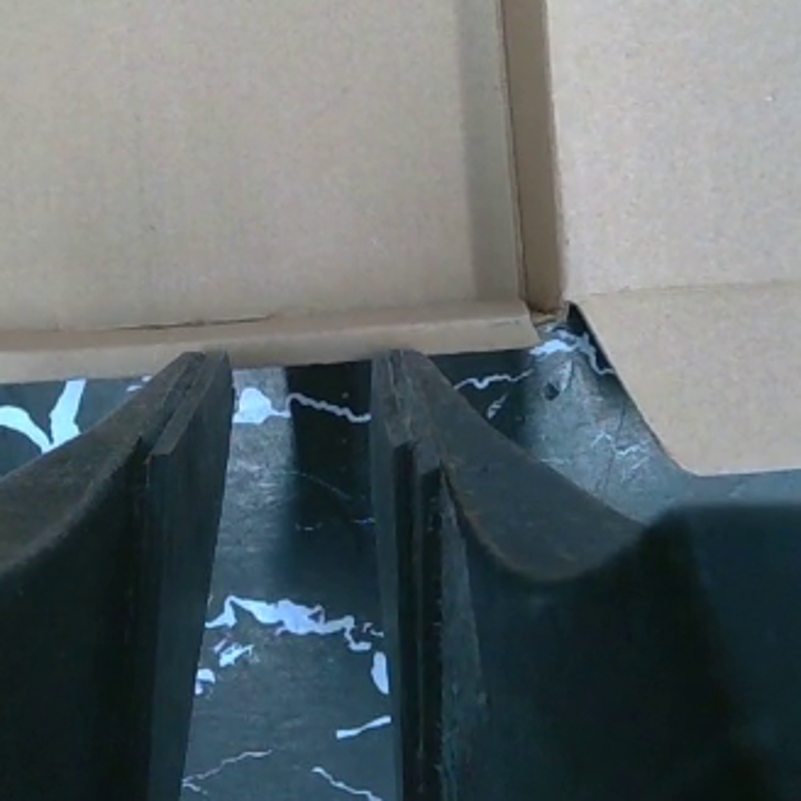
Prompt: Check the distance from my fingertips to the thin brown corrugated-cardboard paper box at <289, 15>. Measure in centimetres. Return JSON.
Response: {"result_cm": 7.1}

